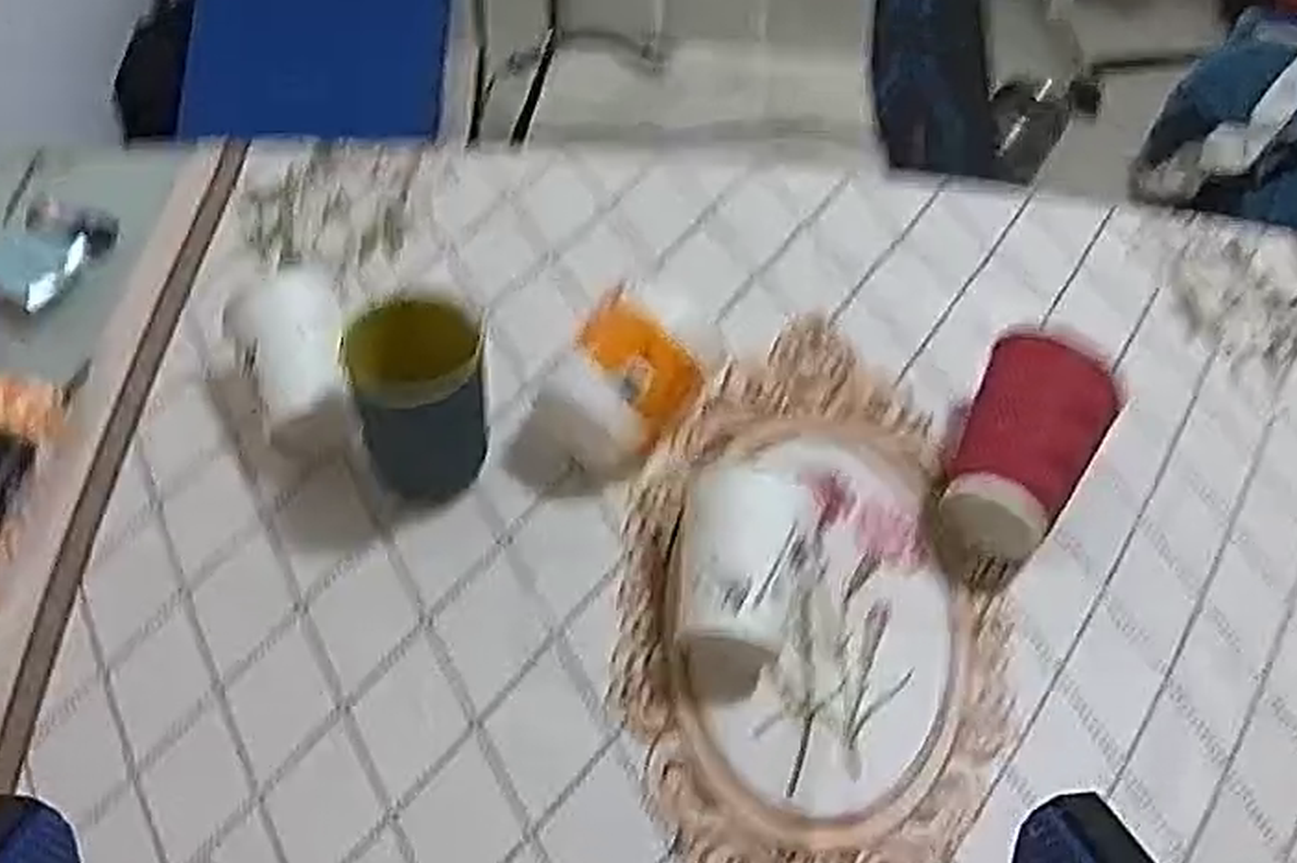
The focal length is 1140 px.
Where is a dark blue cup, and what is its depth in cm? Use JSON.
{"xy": [417, 399], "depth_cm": 54.8}
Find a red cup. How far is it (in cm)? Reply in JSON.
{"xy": [1026, 439], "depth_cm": 57.1}
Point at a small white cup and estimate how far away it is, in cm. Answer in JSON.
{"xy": [288, 353], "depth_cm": 62.2}
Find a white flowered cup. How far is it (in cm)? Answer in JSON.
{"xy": [735, 568], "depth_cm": 53.9}
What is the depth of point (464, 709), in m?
0.563
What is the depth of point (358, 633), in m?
0.587
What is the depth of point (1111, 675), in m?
0.561
